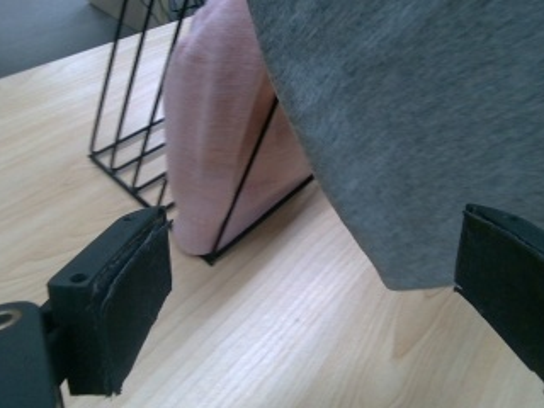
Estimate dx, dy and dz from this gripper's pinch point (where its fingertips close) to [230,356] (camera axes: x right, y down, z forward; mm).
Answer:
(-37, 89, 120)

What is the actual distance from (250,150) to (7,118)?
0.28m

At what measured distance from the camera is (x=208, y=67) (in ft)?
0.58

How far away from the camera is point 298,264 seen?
28.2 centimetres

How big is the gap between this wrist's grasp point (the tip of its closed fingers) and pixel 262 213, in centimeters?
19.1

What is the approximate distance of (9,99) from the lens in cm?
37.5

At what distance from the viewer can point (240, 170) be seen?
0.24 metres

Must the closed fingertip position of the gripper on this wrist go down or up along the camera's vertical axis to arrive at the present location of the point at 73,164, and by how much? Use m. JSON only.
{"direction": "up", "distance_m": 0.043}

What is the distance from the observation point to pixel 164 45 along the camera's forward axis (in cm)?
48.2

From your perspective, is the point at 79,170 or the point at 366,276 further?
the point at 79,170

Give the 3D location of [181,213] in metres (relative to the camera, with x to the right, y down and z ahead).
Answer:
(-0.062, 0.006, 0.251)

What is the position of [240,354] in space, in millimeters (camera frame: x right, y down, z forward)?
(-20, 96, 234)

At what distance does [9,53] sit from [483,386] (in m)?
1.84

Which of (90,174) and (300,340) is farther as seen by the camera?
(90,174)

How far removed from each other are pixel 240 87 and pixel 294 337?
0.16 metres

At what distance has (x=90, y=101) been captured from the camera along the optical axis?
1.272 ft

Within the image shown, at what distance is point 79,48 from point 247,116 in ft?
5.51

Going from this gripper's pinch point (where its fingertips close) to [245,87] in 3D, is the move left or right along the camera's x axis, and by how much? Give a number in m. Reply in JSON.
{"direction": "left", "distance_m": 0.023}

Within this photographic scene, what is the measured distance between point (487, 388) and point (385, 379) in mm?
68

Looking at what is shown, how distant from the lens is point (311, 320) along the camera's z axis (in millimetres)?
254

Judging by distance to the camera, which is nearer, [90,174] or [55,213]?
[55,213]

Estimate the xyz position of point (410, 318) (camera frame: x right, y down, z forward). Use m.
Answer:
(0.099, 0.082, 0.262)

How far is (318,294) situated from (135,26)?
179.0 cm

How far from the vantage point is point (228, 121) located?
0.636 ft

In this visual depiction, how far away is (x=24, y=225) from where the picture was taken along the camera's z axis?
0.28m

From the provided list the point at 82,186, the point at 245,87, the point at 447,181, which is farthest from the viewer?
the point at 82,186

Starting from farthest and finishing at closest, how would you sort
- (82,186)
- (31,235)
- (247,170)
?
(82,186), (31,235), (247,170)
